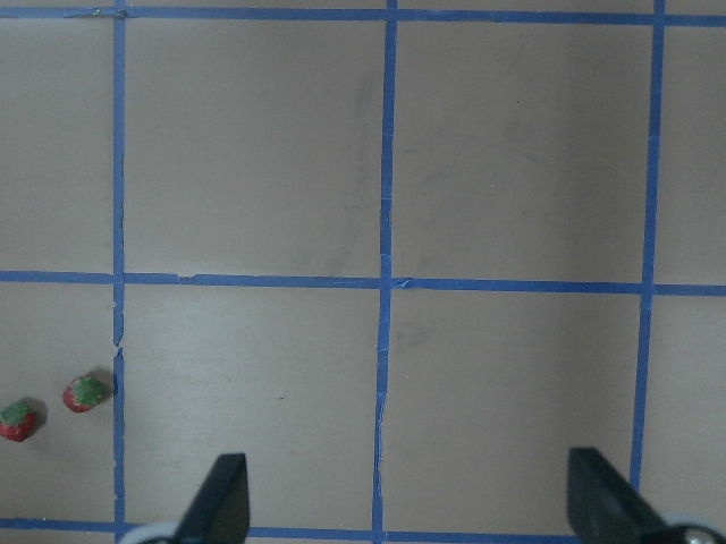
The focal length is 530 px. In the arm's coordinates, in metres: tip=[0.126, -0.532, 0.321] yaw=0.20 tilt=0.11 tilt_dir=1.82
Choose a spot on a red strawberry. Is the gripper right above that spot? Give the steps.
Red strawberry: at (18, 416)
Going straight down, the gripper lands at: (384, 337)
Error right in the picture ≈ -0.327 m
Error up in the picture ≈ -0.062 m
Picture right, in the arm's axes = (cos(yaw), sin(yaw)) = (cos(0.20), sin(0.20)) = (0.980, 0.199)
Picture up, in the arm's axes = (-sin(yaw), cos(yaw)) = (-0.199, 0.980)
Move = error right × picture right + error up × picture up = -0.327 × (0.980, 0.199) + (-0.062) × (-0.199, 0.980) = (-0.308, -0.126) m
New position = tip + move = (0.126, -0.532) + (-0.308, -0.126) = (-0.182, -0.658) m
Length of the move = √((-0.308)² + (-0.126)²) = 0.333 m
Lined up (within 0.02 m)? 0.333 ≥ 0.02, so no
